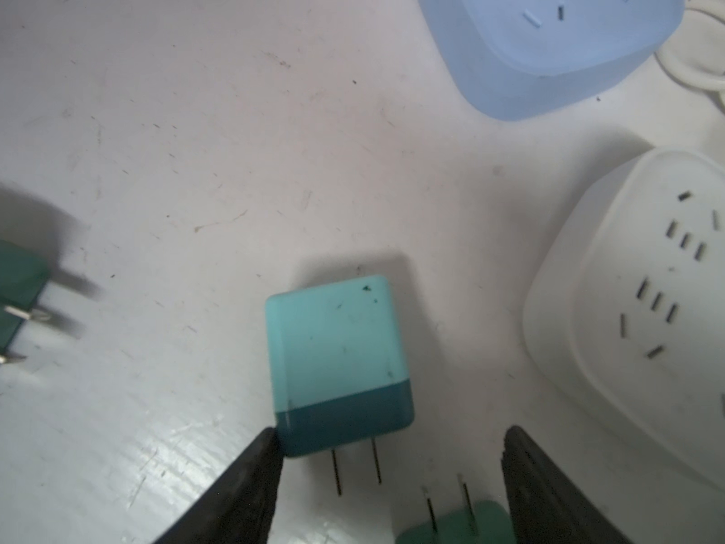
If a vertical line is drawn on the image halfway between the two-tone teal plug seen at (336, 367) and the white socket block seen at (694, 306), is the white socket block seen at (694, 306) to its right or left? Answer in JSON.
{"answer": "right"}
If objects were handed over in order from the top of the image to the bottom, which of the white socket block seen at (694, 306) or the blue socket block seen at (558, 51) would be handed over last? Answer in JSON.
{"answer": "the white socket block"}
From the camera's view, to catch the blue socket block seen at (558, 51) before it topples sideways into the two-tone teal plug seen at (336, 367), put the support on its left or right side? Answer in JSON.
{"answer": "left"}
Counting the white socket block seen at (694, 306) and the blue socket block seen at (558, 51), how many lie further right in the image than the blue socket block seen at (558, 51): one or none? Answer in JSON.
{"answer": "one"}
